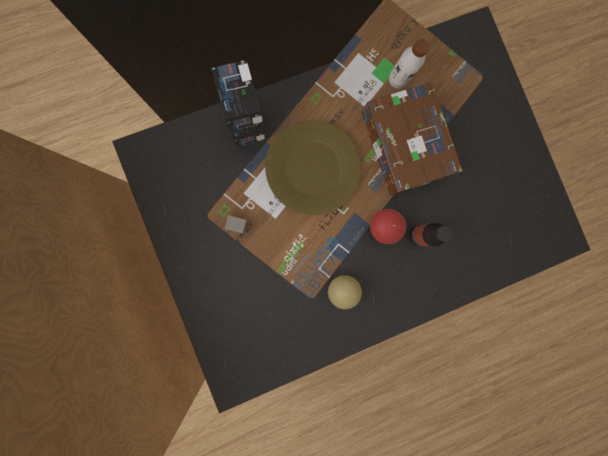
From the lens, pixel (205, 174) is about 76.2 centimeters away.
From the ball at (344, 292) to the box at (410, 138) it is 35.5 centimeters.
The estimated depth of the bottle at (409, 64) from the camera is 70.6 centimeters.
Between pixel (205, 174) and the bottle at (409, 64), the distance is 48.7 centimeters.
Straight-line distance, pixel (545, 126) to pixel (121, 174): 197.5 centimeters.
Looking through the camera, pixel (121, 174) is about 150.7 centimeters away.
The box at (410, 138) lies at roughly 73.9 centimeters from the camera.
